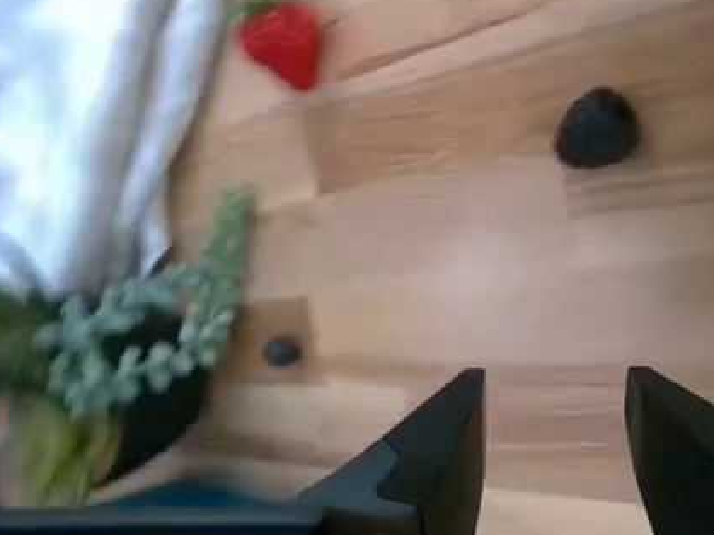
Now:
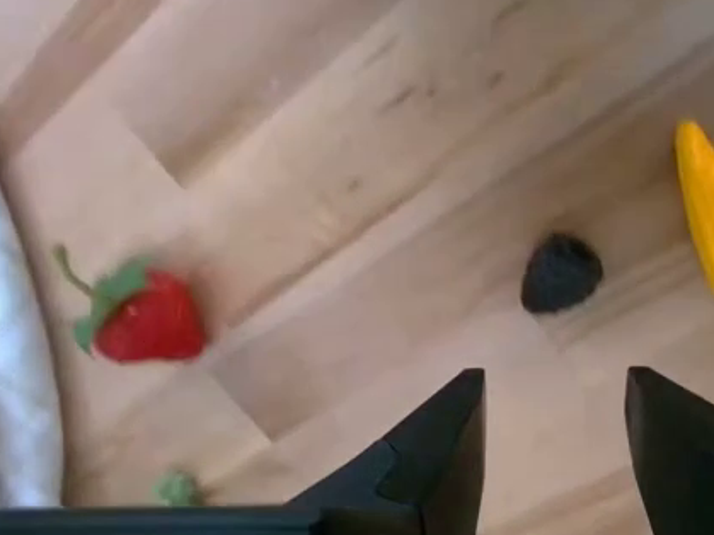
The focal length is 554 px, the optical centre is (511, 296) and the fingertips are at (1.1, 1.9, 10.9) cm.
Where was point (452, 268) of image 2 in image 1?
[516, 97]
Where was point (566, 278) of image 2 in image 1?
[600, 136]
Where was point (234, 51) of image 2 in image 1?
out of view
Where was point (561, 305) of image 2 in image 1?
[585, 162]
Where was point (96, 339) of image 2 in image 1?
[238, 22]
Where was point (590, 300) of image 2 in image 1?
[615, 172]
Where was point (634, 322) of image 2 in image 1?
[650, 220]
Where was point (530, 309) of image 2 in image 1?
[556, 149]
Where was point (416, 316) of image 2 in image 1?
[470, 129]
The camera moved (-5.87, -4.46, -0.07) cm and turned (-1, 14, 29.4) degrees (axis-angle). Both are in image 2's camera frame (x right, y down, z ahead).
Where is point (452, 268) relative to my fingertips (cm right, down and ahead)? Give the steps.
In image 1: (516, 97)
Lens distortion: small
Corrected for the turn = (516, 97) rotated by (1, -14, -29.4) degrees = (275, 136)
Shift in x = 275 - 452 = -177 px
Pixels from centre = 275 - 511 = -236 px
Depth = (focal length · move right - pixels from centre · move ahead) / shift = (554 · (-5.87) - (-236) · (-0.07)) / (-177) = (-3251.98 - 16.52) / (-177) = -3268.5 / (-177) = 18.5 cm
Right of the camera = (x - centre x) · depth / focal length = (452 - 511) · 18.5 / 554 = -2.0 cm
Down from the camera = (y - centre y) · depth / focal length = (268 - 296) · 18.5 / 554 = -0.9 cm
Offset = (right, down, depth) - fingertips = (-2.0, -0.9, 18.5) - (1.1, 1.9, 10.9) = (-3.1, -2.8, 7.6) cm
Is that point where the fingertips would close? no
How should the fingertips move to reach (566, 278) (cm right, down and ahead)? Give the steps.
In image 1: (600, 136)
Lens distortion: small
Corrected for the turn = (600, 136) rotated by (1, -14, -29.4) degrees = (376, 135)
Shift in x = 376 - 566 = -190 px
Pixels from centre = 376 - 511 = -135 px
Depth = (focal length · move right - pixels from centre · move ahead) / shift = (554 · (-5.87) - (-135) · (-0.07)) / (-190) = (-3251.98 - 9.45) / (-190) = -3261.43 / (-190) = 17.2 cm
Right of the camera = (x - centre x) · depth / focal length = (566 - 511) · 17.2 / 554 = 1.7 cm
Down from the camera = (y - centre y) · depth / focal length = (278 - 296) · 17.2 / 554 = -0.6 cm
Offset = (right, down, depth) - fingertips = (1.7, -0.6, 17.2) - (1.1, 1.9, 10.9) = (0.6, -2.5, 6.3) cm
Is that point where the fingertips would close? no
